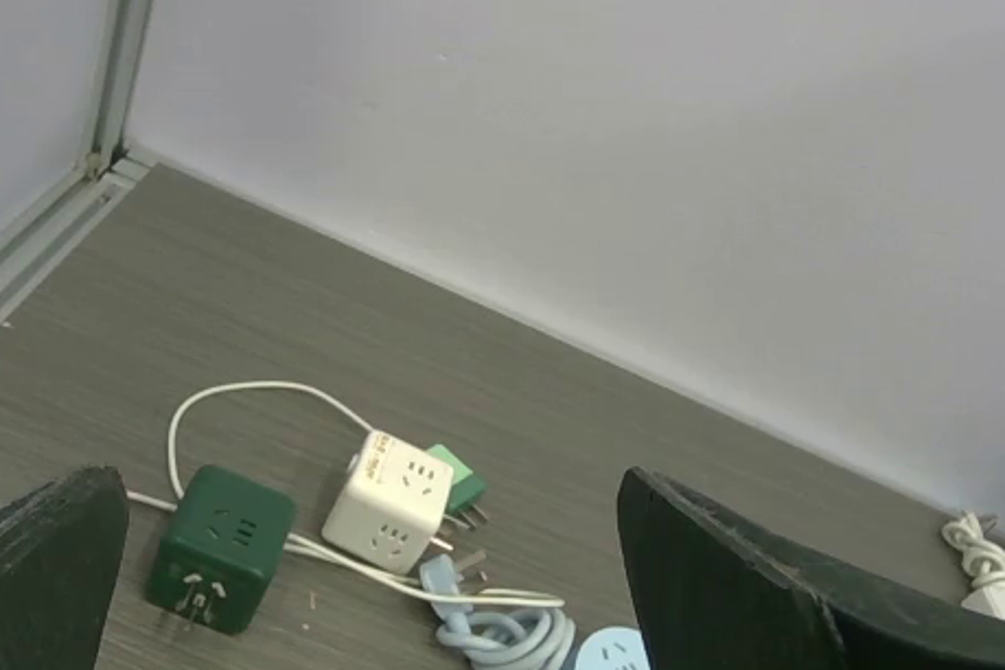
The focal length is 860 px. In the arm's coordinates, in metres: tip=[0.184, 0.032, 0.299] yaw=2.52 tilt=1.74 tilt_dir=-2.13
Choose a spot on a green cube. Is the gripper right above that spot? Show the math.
Green cube: at (209, 546)
Spot straight below the gripper: below the image
Error right in the image ~ 0.003 m
Error up in the image ~ 0.163 m
Image right, in the arm's axes = (cos(yaw), sin(yaw)) = (cos(2.52), sin(2.52)) = (-0.813, 0.582)
Image up, in the arm's axes = (-sin(yaw), cos(yaw)) = (-0.582, -0.813)
Move = error right * image right + error up * image up = 0.003 * (-0.813, 0.582) + 0.163 * (-0.582, -0.813) = (-0.097, -0.131) m
Goal = tip + move = (0.184, 0.032) + (-0.097, -0.131) = (0.087, -0.099) m
Distance to move = sqrt((-0.097)**2 + (-0.131)**2) = 0.163 m
Lined up (within 0.02 m)? 0.163 >= 0.02, so no
